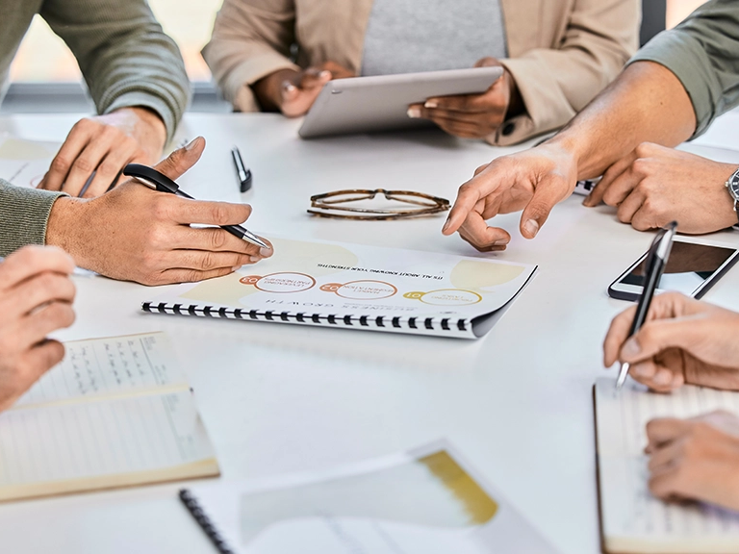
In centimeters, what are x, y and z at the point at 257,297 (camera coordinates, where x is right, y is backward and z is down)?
(-12, -85, 2)

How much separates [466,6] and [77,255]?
42.3 inches

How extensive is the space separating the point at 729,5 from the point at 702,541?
1.06 metres

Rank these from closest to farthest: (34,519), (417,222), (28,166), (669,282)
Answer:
(34,519) < (669,282) < (417,222) < (28,166)

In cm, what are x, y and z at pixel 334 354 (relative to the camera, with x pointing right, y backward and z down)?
(-3, -76, 7)

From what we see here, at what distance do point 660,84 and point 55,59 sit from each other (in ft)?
11.4

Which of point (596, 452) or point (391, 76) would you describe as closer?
point (596, 452)

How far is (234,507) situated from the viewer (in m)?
0.56

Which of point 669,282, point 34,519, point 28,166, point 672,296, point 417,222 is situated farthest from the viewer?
point 28,166

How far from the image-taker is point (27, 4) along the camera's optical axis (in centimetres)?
157

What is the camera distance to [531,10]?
1.65m

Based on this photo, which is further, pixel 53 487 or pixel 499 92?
pixel 499 92

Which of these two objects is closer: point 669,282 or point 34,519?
point 34,519

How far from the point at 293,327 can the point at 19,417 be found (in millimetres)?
269

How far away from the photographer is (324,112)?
1327 mm

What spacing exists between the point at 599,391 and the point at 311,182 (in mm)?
676

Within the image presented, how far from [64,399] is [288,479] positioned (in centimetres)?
23

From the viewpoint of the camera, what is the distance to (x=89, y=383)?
0.71 meters

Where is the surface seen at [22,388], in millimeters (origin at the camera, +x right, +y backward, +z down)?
(-279, -640, 90)

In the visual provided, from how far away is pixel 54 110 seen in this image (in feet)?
11.1

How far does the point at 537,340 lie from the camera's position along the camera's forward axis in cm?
78

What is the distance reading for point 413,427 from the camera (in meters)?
0.65

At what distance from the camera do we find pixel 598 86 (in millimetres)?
1571
